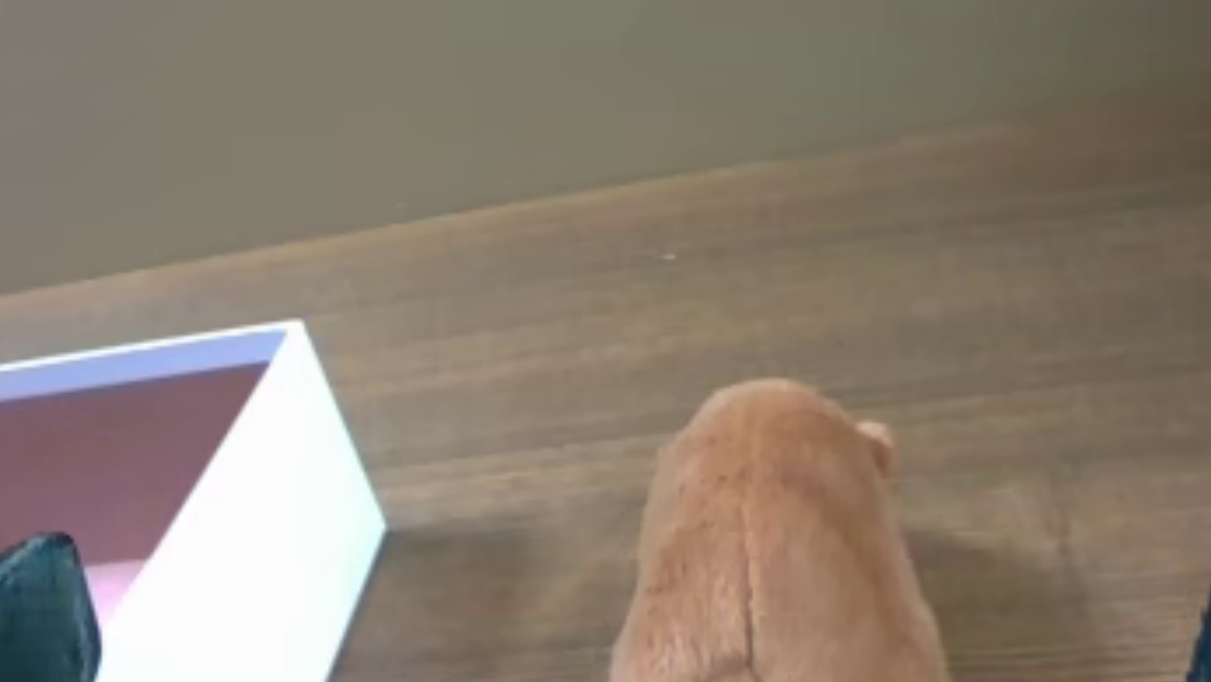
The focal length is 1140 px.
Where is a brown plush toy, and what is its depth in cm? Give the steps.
Pixel: (782, 669)
Endpoints: (635, 596), (922, 596)
Apparent span = 922 − 635 = 287 px
Actual span ≈ 6.7 cm
Depth = focal length × actual span ÷ apparent span = 1140 × 6.7 ÷ 287 = 26.6 cm
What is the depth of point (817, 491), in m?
0.26
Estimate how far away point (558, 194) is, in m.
0.65
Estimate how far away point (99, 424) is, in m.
0.40
